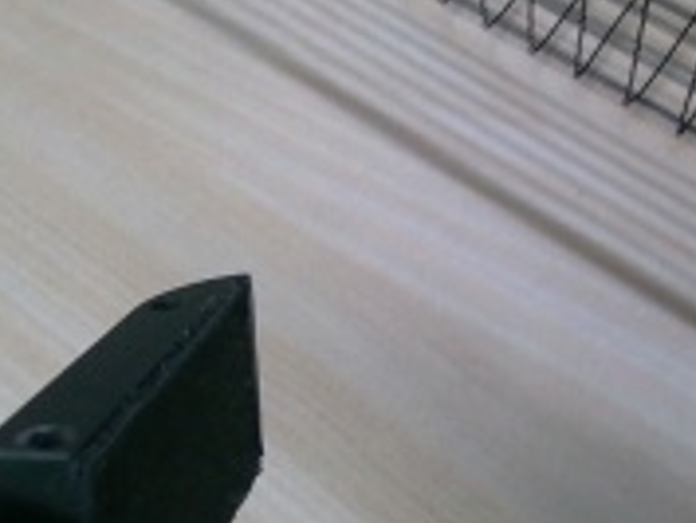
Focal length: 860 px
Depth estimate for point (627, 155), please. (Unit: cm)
The depth is 18.4 cm.
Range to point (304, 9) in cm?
The depth is 21.6 cm.
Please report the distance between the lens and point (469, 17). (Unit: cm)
Estimated at 20.5 cm.
